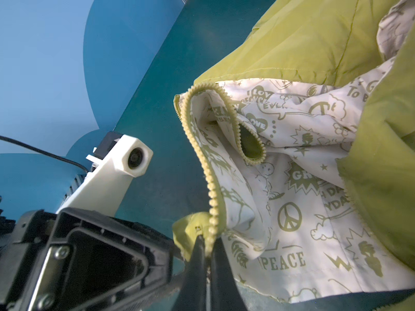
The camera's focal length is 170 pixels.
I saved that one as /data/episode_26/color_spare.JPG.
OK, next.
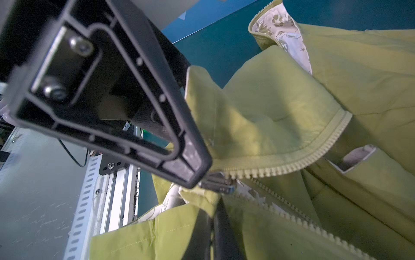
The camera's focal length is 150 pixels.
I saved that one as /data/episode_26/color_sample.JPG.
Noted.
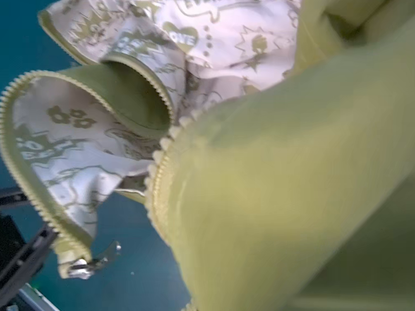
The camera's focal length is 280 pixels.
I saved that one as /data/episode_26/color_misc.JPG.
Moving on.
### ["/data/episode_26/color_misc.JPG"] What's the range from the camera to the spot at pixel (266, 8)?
Approx. 182 millimeters.

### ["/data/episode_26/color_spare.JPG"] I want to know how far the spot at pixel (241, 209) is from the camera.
Approx. 99 millimeters.

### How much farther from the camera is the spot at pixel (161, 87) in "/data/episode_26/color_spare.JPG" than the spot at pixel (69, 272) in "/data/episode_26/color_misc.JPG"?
325 millimeters.

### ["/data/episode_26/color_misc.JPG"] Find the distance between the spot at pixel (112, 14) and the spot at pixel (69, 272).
Approx. 181 millimeters.

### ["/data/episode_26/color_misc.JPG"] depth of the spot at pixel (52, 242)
Approx. 155 millimeters.

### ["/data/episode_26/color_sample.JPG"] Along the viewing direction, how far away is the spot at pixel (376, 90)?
Approx. 164 millimeters.

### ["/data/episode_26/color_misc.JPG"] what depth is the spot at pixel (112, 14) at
Approx. 225 millimeters.

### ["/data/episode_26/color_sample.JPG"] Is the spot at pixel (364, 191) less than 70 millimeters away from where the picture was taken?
Nope.

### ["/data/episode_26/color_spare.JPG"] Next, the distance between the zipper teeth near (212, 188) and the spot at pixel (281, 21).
Approx. 253 millimeters.

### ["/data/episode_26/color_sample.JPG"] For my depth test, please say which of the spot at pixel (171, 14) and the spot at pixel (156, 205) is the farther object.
The spot at pixel (156, 205).

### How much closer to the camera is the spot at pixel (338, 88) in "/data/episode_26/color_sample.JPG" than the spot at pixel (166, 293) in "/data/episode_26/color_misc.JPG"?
93 millimeters.

